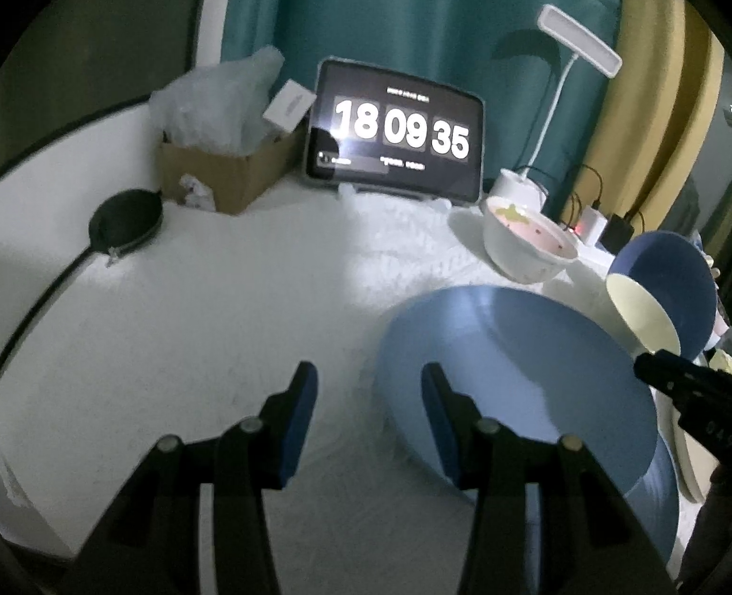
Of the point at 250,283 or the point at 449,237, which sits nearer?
the point at 250,283

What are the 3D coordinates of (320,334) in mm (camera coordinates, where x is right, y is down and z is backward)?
(-30, 24, -189)

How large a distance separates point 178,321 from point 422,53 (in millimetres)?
474

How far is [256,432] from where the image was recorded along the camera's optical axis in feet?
0.24

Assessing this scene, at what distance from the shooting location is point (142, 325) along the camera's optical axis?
0.16 metres

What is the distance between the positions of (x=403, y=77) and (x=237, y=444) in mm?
422

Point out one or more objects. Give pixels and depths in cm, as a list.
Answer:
- tablet clock [397,134]: 33.1 cm
- white desk lamp [520,187]: 35.8 cm
- cardboard box [217,182]: 24.2 cm
- black round pouch [125,220]: 19.9 cm

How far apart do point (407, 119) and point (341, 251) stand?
217 millimetres

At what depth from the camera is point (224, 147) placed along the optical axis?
0.728 ft

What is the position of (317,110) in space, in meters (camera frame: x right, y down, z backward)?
(-0.060, -0.229, -0.299)

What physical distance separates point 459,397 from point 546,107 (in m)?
0.45

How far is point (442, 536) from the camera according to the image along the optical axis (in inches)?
4.21

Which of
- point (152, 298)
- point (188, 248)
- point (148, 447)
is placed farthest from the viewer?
point (188, 248)

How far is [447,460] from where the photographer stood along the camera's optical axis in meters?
0.08

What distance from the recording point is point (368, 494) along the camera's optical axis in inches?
4.77

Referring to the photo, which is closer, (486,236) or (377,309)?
(377,309)

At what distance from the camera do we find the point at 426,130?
33.7 centimetres

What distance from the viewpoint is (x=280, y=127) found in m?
0.24
